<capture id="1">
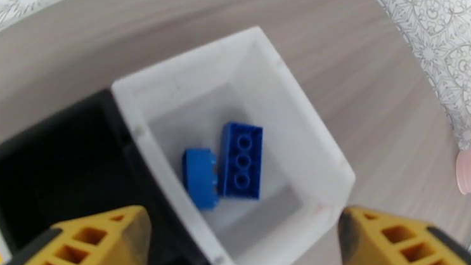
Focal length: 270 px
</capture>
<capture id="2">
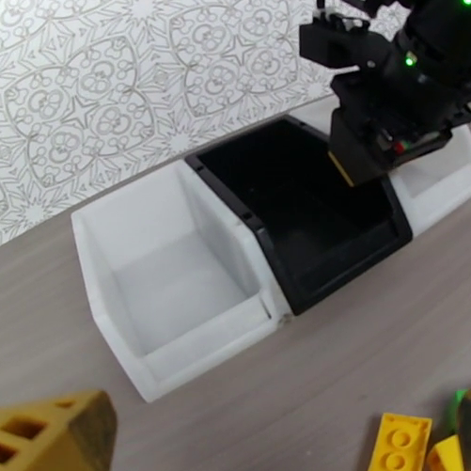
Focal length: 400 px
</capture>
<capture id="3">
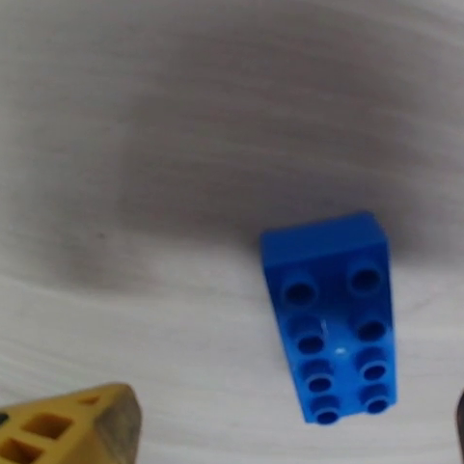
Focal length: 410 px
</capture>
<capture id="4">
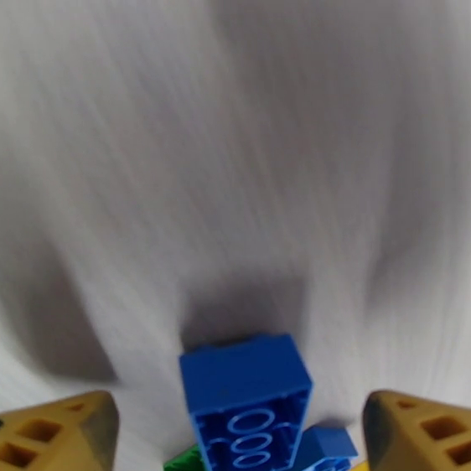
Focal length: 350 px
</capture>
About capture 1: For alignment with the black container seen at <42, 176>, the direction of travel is left.
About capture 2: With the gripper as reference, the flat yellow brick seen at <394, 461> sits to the right.
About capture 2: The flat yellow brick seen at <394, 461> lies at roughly 0.198 m from the camera.
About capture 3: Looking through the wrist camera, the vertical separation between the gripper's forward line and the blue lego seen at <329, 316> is 0.014 m up.
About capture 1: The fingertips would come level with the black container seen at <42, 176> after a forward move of 0.056 m.
